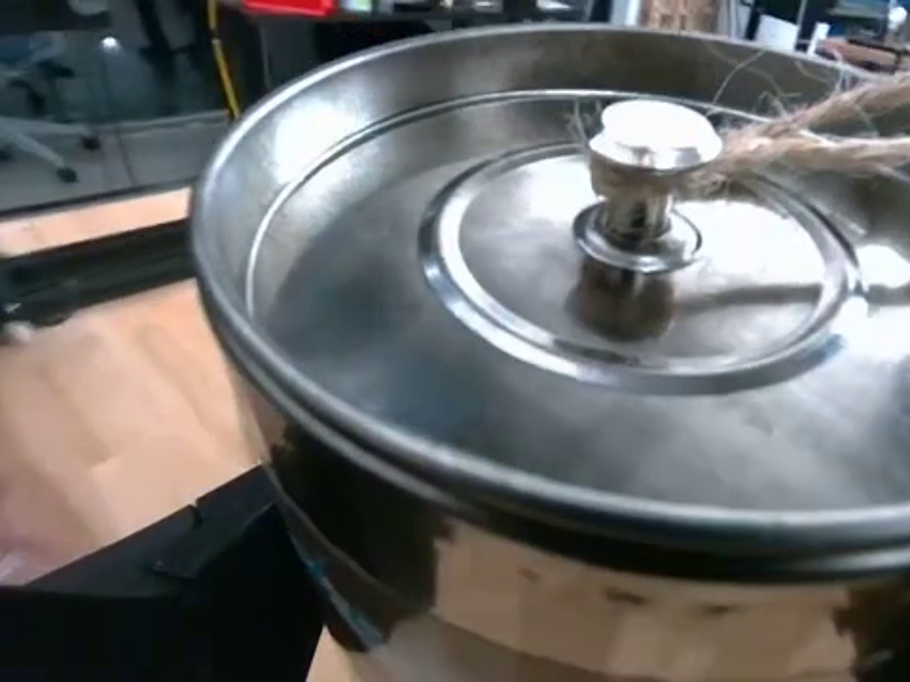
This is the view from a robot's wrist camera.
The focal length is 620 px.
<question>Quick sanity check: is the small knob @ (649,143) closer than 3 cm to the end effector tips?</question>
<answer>No</answer>
